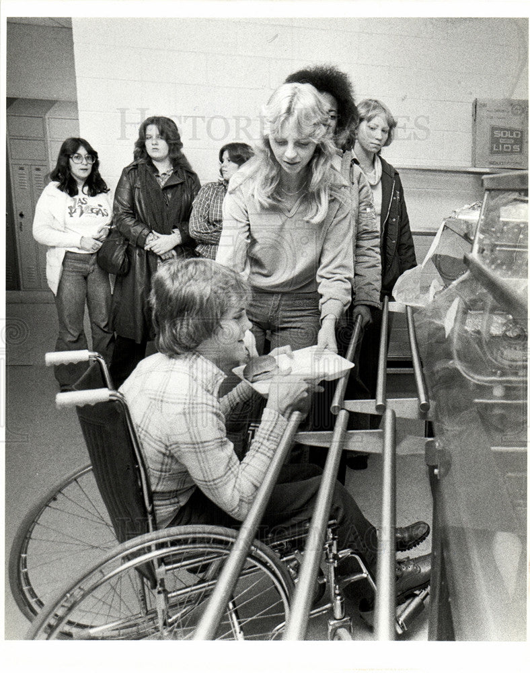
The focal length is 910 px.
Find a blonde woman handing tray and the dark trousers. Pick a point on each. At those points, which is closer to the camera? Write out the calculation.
Blonde woman handing tray: pixel (290, 225), depth ≈ 279.2 cm
Dark trousers: pixel (292, 510), depth ≈ 249.6 cm
Depths: 249.6 < 279.2
Closer to the camera: dark trousers
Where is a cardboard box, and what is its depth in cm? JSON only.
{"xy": [500, 133], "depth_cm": 390.5}
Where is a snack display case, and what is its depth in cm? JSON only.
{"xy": [481, 427], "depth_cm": 224.0}
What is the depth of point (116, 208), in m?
3.208
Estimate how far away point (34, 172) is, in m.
2.835
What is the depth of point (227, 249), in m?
2.784
